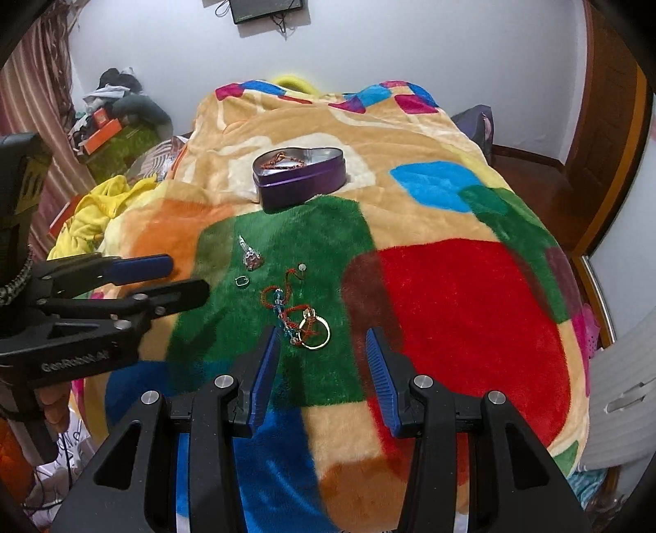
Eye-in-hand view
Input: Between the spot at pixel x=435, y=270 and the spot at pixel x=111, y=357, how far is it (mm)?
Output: Estimated: 186 mm.
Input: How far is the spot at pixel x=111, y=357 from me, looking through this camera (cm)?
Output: About 7.2 cm from the camera.
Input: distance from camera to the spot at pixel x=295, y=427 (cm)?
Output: It's roughly 11.2 cm from the lens.
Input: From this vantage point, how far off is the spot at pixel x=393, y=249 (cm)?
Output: Maybe 17.4 cm.
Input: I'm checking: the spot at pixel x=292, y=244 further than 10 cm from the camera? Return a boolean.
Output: True
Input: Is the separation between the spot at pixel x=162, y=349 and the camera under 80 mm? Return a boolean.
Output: False
